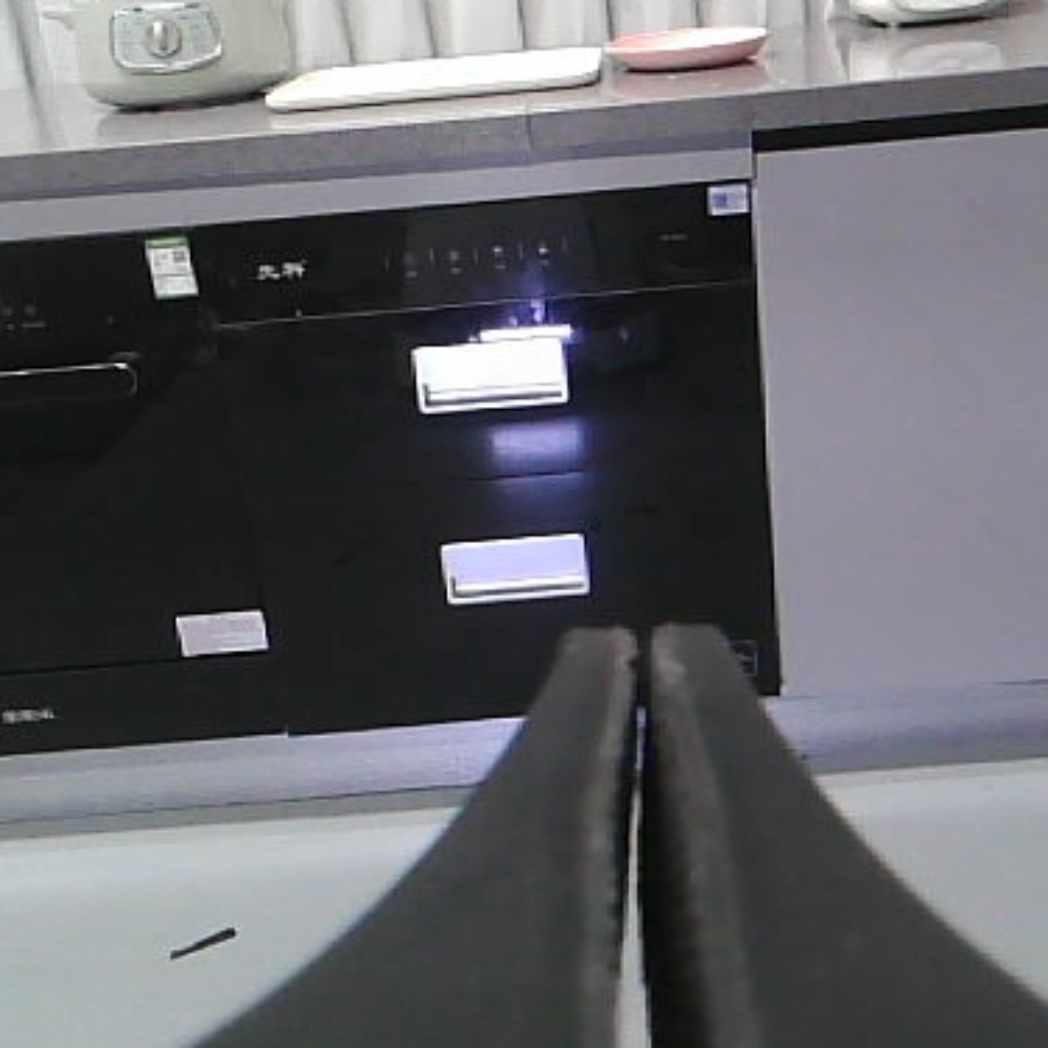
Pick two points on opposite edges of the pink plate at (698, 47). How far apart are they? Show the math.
Physical size ≈ 17.8 cm
Edge pixels: (611, 55), (764, 42)
Size in pixels = √((764 − 611)² + (55 − 42)²) = 154 px
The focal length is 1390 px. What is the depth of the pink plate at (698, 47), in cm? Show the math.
Distance = focal length × physical size / size in pixels = 1390 × 17.8 / 154 = 160.7 cm
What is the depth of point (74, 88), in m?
1.93
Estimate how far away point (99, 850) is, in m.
1.69
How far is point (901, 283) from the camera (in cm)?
147.6
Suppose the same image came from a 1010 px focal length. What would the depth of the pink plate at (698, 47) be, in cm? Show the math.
Distance = focal length × physical size / size in pixels = 1010 × 17.8 / 154 = 116.7 cm
